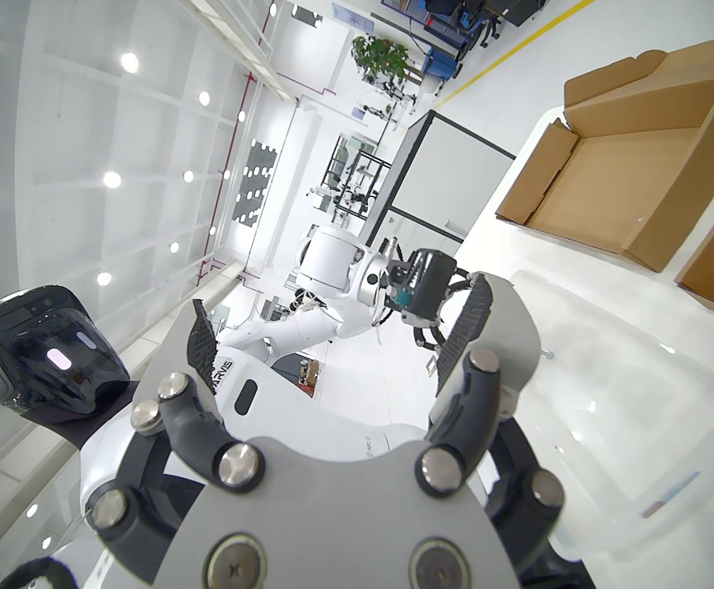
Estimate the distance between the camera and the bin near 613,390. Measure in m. 0.3 m.
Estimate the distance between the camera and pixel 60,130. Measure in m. 2.4 m.
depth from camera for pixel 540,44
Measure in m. 2.1 m.
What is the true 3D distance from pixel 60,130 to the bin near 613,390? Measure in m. 4.1 m.
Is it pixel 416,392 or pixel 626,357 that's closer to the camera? Pixel 626,357.
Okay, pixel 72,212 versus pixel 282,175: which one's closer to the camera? Pixel 72,212.
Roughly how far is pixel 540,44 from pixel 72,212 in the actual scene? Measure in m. 5.1 m.
